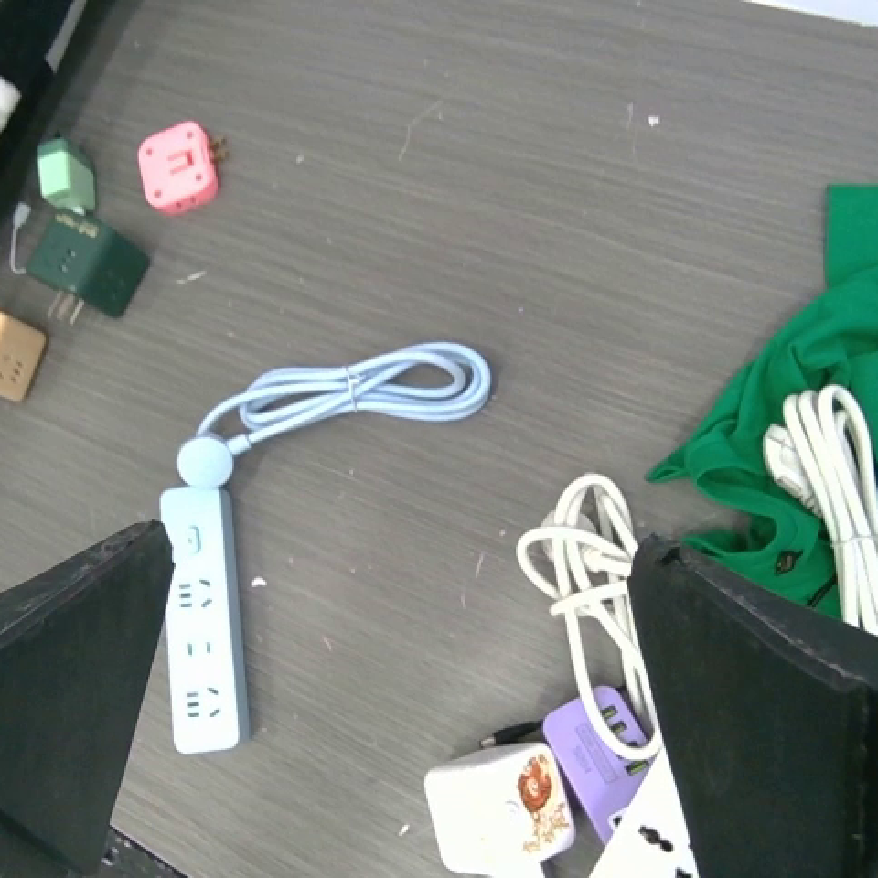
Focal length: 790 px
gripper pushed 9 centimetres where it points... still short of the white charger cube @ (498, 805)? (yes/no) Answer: No
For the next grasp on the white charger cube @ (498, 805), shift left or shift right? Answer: Right
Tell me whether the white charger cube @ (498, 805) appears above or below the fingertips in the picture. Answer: Below
